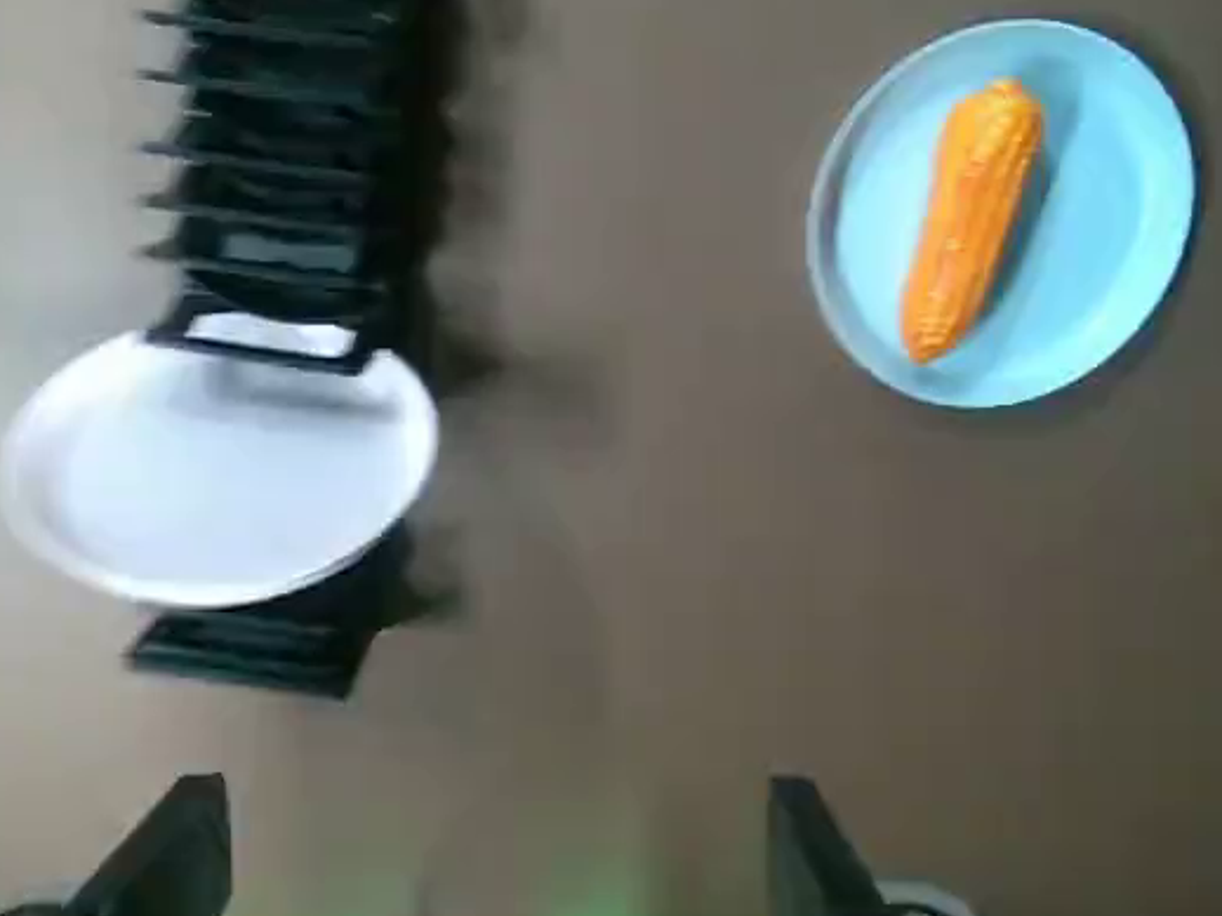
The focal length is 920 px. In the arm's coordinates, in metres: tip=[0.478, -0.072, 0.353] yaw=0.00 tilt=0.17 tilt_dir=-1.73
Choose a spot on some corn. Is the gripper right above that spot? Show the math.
Corn: at (968, 215)
Spot straight below the gripper: (558, 380)
Error right in the picture: about 0.194 m
Error up in the picture: about 0.087 m
Picture right, in the arm's axes = (cos(yaw), sin(yaw)) = (cos(0.00), sin(0.00)) = (1.000, 0.000)
Picture up, in the arm's axes = (-sin(yaw), cos(yaw)) = (0.000, 1.000)
Move = error right * picture right + error up * picture up = 0.194 * (1.000, 0.000) + 0.087 * (0.000, 1.000) = (0.194, 0.087) m
Target = tip + move = (0.478, -0.072) + (0.194, 0.087) = (0.672, 0.015) m
Length of the move = sqrt(0.194^2 + 0.087^2) = 0.213 m
Lined up (within 0.02 m)? 0.213 >= 0.02, so no
